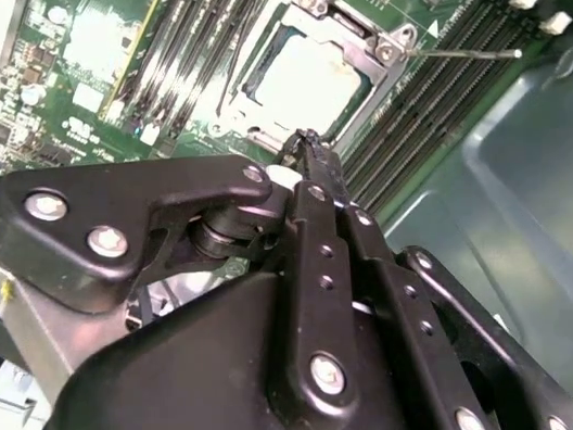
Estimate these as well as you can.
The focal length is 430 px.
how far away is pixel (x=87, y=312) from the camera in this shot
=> 7.3cm
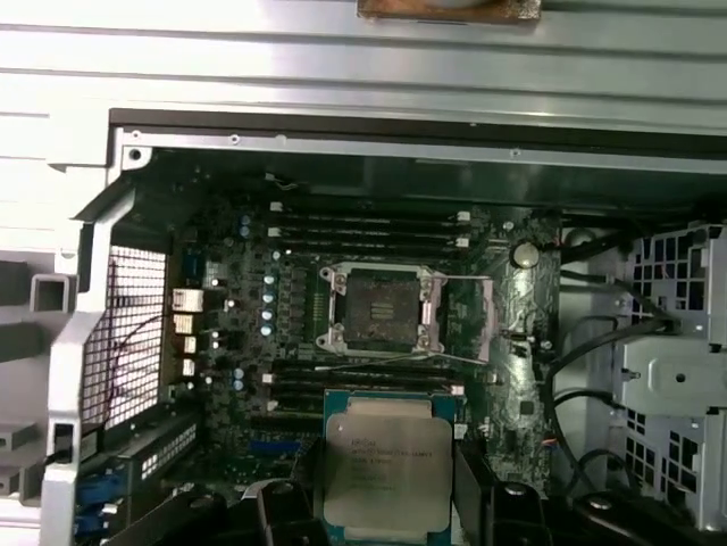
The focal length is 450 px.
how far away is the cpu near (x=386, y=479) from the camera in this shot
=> 15.1cm
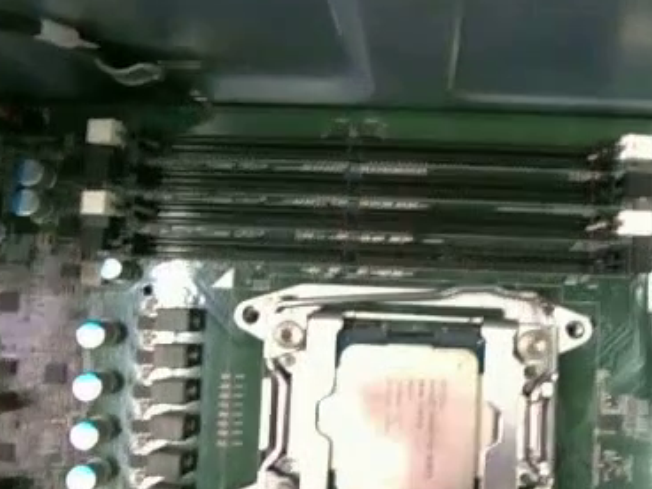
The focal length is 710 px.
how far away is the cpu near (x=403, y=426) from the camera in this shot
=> 19.5cm
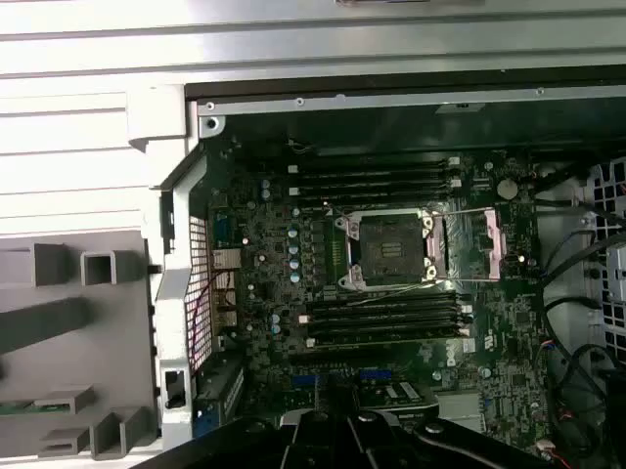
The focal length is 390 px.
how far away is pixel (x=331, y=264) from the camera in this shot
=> 36.2cm
